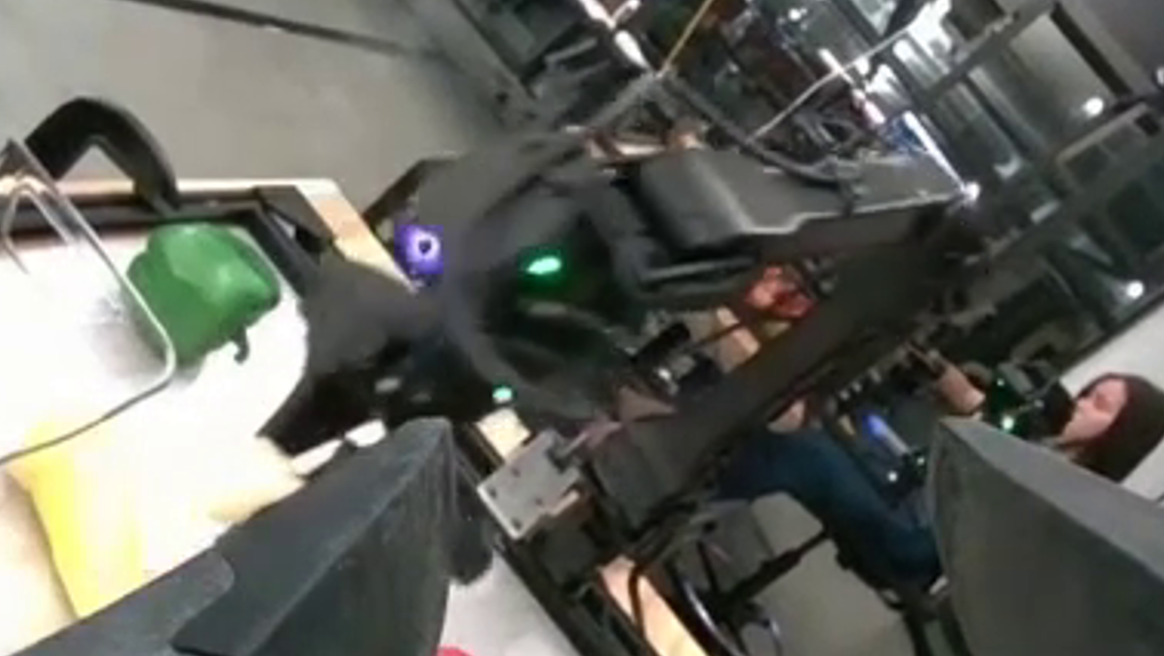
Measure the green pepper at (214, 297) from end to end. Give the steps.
Actual size ≈ 8.9 cm
Endpoints: (173, 226), (245, 351)
Apparent size = sqrt((245 - 173)^2 + (351 - 226)^2) = 144 px
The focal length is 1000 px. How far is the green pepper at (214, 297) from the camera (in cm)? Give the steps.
Depth = focal length * actual size / apparent size = 1000 * 8.9 / 144 = 61.8 cm
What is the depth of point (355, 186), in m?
3.059
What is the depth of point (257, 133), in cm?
277.1
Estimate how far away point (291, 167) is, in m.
2.804
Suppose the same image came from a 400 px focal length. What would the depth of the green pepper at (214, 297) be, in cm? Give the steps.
Depth = focal length * actual size / apparent size = 400 * 8.9 / 144 = 24.7 cm
